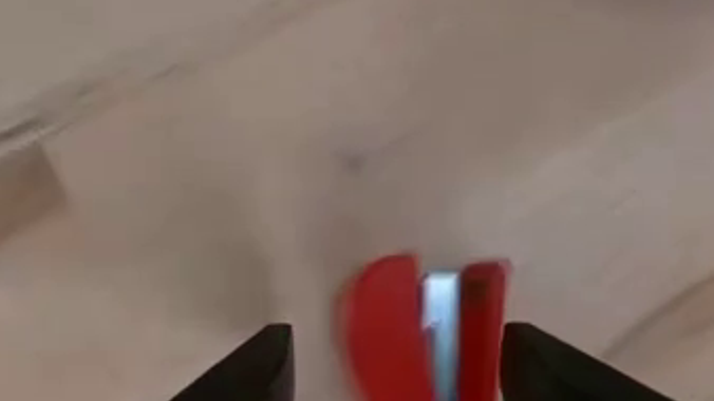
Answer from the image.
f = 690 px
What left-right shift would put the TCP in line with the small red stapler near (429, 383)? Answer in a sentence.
Relative to the jaws, the side-to-side position of the small red stapler near (429, 383) is 0.4 centimetres to the right.

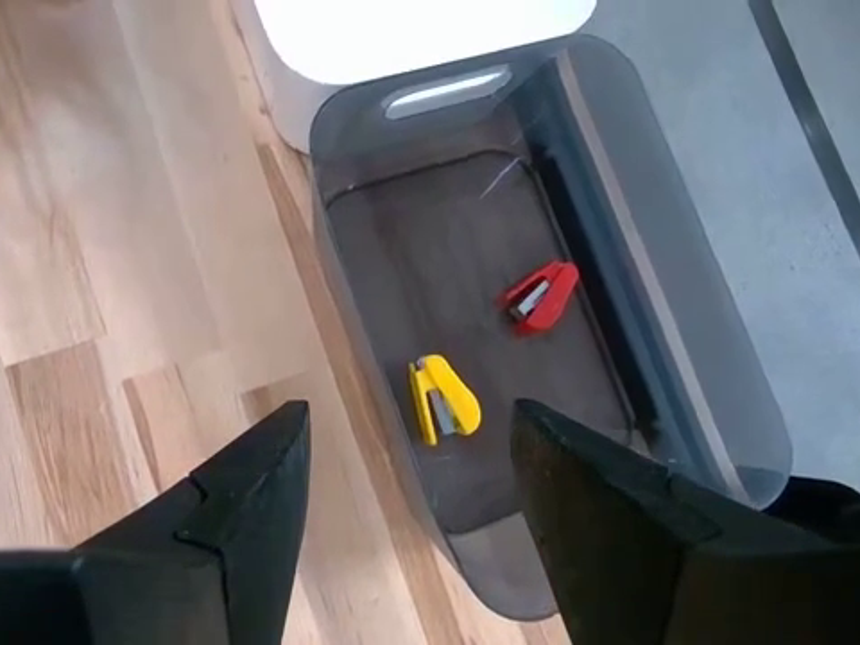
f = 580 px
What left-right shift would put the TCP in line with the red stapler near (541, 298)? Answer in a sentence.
Relative to the jaws, the side-to-side position of the red stapler near (541, 298) is 7.4 centimetres to the right.

